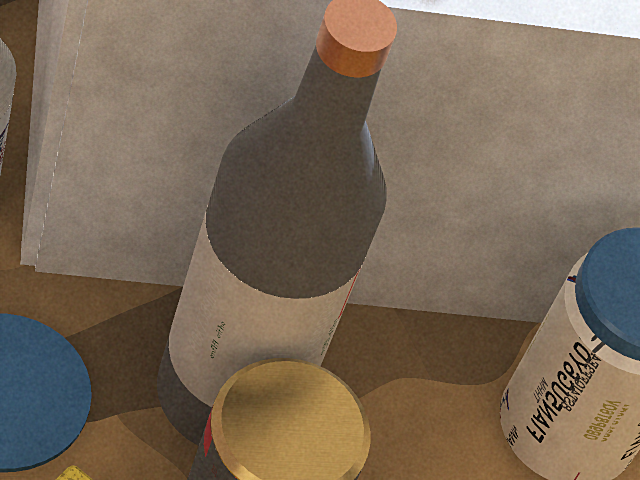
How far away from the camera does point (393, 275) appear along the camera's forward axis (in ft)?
3.876

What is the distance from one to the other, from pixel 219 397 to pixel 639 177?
0.788ft

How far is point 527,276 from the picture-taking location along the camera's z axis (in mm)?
1184

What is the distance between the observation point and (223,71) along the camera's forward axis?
1036mm

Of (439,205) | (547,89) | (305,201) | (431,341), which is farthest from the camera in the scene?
(431,341)

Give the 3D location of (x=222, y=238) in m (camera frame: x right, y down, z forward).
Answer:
(-0.043, -0.001, 1.009)

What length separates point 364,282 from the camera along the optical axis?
3.894ft

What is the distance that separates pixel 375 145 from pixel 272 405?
0.141 m

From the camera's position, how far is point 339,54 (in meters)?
0.912

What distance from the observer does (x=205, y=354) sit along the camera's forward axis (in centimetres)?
107.6

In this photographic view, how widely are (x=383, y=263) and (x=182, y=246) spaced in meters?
0.104

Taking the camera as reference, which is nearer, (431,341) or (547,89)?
(547,89)

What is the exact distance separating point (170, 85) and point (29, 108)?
0.674 ft

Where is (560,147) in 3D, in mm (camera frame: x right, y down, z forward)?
(115, -44, 1089)

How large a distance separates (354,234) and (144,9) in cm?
13.6

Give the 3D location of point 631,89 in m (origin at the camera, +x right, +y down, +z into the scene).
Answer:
(0.144, -0.070, 1.052)

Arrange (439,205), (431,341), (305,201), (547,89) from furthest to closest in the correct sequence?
(431,341) > (439,205) > (547,89) > (305,201)

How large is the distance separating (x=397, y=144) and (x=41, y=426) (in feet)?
0.739

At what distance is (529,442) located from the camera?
1.151 meters

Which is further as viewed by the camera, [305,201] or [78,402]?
[78,402]

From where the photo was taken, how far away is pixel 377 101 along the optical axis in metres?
1.057

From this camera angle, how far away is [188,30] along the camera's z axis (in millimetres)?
1011
